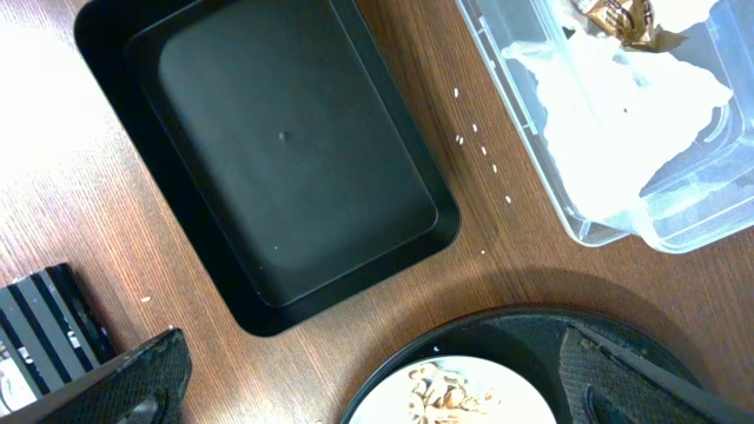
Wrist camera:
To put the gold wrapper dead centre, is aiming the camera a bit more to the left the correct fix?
no
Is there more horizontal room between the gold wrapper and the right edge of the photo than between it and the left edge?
no
